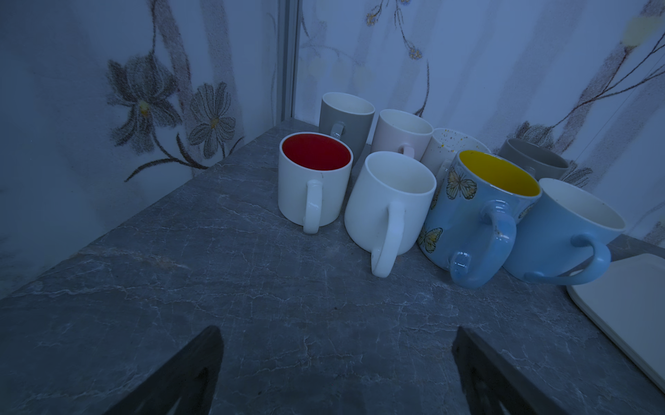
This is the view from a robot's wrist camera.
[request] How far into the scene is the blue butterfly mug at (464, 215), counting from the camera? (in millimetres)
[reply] approximately 230 mm
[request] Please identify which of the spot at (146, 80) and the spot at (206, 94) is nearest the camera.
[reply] the spot at (146, 80)
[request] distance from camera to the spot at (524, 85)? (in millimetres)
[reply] approximately 403 mm
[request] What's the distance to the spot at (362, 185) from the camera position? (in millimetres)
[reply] approximately 244 mm
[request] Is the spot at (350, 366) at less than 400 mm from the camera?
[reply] yes
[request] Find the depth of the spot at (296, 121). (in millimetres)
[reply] approximately 497 mm
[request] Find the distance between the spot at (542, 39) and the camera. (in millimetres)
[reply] approximately 366 mm
